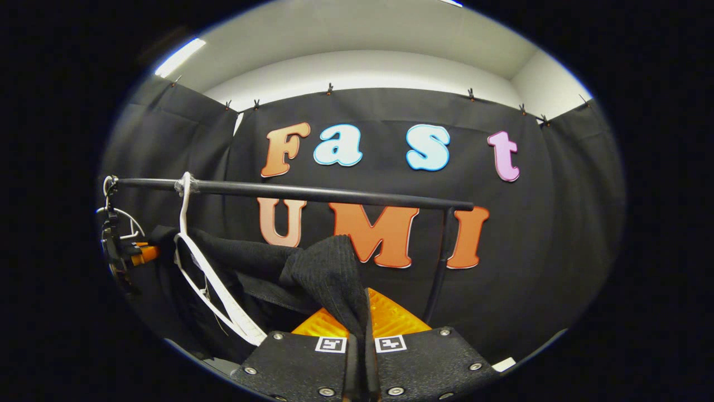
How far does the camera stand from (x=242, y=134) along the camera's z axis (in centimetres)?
95.8

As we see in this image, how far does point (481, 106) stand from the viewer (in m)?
0.64

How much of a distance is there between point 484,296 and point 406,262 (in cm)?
55.4

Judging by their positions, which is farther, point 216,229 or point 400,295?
point 216,229

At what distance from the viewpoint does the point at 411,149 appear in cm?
70.1

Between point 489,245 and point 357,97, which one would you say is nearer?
point 489,245

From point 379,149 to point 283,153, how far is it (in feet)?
1.69

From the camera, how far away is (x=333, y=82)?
0.87m

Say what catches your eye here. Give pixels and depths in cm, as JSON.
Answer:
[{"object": "rail", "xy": [312, 192], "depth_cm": 21.6}]

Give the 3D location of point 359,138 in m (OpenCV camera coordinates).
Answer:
(0.005, -0.347, 0.771)

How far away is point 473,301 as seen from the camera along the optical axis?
2.149 ft

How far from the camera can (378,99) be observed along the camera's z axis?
0.77 meters

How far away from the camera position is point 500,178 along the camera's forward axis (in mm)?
630

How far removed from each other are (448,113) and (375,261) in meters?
0.85

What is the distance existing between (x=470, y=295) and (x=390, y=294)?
43.8 centimetres

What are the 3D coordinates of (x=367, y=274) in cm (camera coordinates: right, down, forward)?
(3.9, 33.1, 68.7)

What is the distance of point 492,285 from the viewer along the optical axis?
63.8 centimetres
